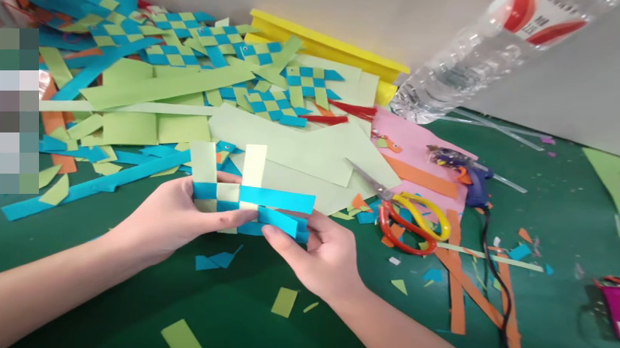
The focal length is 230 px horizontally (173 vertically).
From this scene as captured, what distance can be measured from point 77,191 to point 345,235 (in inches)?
10.51

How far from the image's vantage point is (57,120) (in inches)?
9.49

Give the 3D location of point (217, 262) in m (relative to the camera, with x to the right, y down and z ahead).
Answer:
(-0.094, 0.118, 0.215)

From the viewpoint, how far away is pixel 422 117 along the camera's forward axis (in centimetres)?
45.9

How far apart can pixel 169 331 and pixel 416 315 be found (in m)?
0.267

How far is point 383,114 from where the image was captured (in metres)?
0.440

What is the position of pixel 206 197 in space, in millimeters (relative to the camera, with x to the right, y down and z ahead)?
(-88, 26, 189)

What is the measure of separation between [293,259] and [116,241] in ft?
0.421

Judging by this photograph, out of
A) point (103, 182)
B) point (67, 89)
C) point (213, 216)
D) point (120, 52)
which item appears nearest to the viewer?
point (213, 216)

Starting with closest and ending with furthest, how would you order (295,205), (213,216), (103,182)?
(213,216) < (295,205) < (103,182)

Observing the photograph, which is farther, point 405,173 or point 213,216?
point 405,173

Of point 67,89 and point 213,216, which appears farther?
point 67,89

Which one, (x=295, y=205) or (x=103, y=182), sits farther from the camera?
(x=103, y=182)

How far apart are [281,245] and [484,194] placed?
0.358 metres

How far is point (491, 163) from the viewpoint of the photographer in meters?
0.481

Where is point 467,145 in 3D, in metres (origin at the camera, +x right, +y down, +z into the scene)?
(0.288, -0.065, 0.489)

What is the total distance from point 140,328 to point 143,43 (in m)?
0.436

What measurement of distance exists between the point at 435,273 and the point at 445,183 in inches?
7.30

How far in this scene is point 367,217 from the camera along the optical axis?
1.011ft

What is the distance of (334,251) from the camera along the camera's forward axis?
0.186 meters

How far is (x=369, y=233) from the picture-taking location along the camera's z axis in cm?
30.0

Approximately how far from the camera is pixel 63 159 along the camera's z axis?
0.221 meters

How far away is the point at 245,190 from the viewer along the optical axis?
7.62 inches
